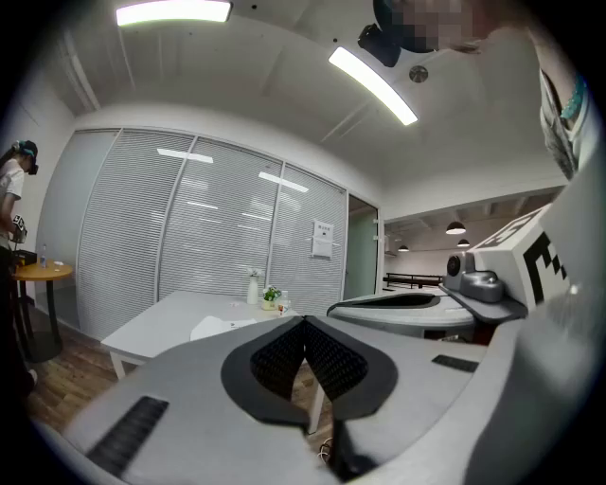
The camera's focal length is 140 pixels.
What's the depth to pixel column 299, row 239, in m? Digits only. 1.79
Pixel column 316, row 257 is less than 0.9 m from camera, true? No
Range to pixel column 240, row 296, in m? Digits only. 1.37
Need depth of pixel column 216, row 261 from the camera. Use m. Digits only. 1.29
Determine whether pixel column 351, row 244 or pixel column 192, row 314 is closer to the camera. pixel column 192, row 314
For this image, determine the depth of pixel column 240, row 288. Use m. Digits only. 1.39
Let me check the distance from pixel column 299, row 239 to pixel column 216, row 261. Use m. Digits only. 0.99
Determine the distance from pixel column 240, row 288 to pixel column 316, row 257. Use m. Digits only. 1.01
